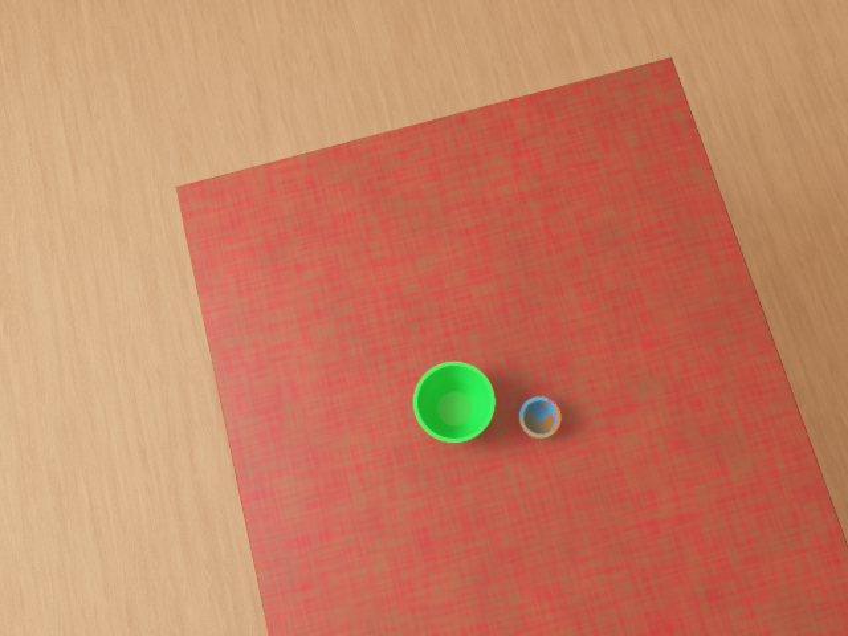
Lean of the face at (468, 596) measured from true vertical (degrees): 90
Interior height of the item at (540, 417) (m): 0.021
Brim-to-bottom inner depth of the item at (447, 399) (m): 0.049
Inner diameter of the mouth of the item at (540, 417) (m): 0.040
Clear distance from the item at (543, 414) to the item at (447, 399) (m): 0.035
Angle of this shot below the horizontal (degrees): 75
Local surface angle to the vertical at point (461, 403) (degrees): 89
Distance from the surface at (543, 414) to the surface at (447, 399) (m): 0.118
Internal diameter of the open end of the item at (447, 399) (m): 0.086
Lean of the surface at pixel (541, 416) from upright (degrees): 90
